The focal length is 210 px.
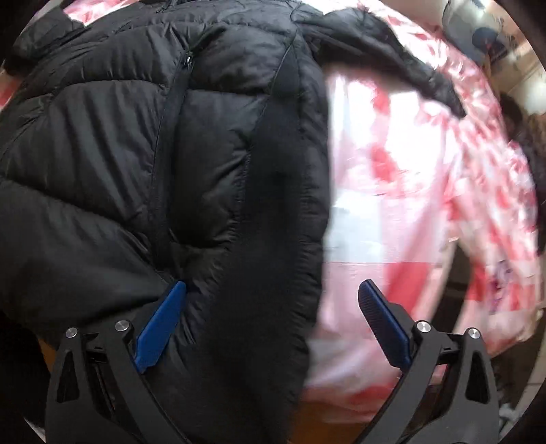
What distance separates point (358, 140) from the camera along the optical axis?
0.226 m

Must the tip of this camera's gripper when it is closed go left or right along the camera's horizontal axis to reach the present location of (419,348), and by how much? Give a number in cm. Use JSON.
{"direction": "right", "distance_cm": 5.1}

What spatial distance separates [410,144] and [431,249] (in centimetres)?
14.9

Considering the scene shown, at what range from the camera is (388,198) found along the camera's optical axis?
0.710 ft

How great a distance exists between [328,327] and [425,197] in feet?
0.683

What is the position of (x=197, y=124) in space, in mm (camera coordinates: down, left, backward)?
(-90, 67, -168)

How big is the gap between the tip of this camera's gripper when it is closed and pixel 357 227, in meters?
0.119

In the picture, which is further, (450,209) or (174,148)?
(450,209)

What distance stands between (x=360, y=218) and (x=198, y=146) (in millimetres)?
173

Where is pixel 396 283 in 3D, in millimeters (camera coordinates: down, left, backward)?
(67, -138, -195)

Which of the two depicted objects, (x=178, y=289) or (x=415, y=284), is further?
(x=415, y=284)

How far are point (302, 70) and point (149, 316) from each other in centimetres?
24.3

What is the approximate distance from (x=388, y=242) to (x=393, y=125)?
16.8 cm

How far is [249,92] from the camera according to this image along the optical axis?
6.99 inches

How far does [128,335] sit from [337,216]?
0.642 ft

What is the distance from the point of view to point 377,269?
0.643 feet

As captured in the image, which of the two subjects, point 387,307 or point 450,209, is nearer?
point 387,307

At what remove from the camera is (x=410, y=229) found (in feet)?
0.696

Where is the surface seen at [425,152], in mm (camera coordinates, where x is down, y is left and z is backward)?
(-105, -230, -238)

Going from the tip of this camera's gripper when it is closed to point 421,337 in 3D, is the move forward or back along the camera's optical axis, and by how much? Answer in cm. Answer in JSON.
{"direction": "back", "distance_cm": 7.5}

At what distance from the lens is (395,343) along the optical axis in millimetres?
62

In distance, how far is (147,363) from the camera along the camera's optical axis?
5.4 cm

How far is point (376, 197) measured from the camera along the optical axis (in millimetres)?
215

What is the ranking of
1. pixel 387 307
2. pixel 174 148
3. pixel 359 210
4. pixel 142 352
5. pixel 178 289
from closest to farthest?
pixel 142 352 → pixel 387 307 → pixel 178 289 → pixel 174 148 → pixel 359 210

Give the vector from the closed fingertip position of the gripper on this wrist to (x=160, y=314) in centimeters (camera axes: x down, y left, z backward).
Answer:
(0.2, 4.8, 5.6)

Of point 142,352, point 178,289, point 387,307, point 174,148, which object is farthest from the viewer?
point 174,148

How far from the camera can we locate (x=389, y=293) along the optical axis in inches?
7.56
